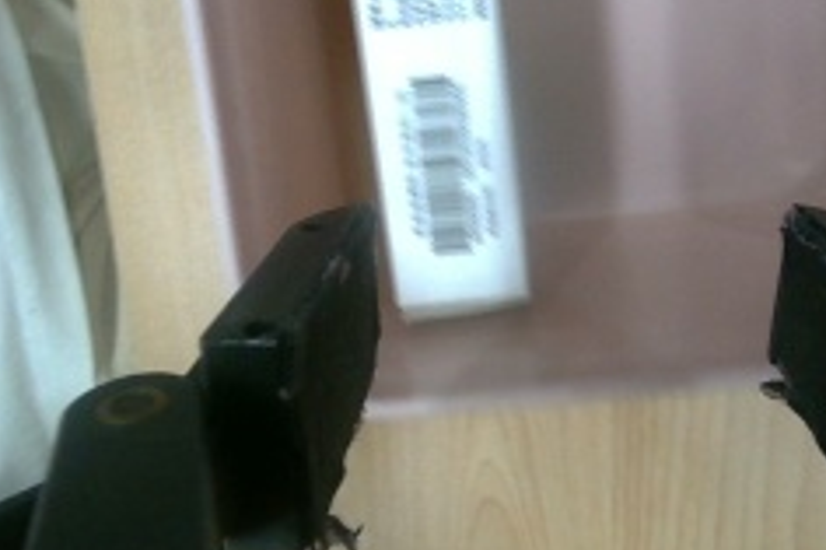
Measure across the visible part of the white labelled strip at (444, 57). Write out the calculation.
Physical size ≈ 2.8 cm
Edge pixels: (362, 66), (501, 51)
Size in pixels = √((501 − 362)² + (66 − 51)²) = 140 px
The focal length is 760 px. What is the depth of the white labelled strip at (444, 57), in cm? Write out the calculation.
Distance from the camera = focal length × physical size / size in pixels = 760 × 2.8 / 140 = 15.2 cm
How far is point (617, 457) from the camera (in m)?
0.27
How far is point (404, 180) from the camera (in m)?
0.16
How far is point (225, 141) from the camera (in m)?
0.12
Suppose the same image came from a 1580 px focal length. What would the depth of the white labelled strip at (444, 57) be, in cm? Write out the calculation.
Distance from the camera = focal length × physical size / size in pixels = 1580 × 2.8 / 140 = 31.6 cm
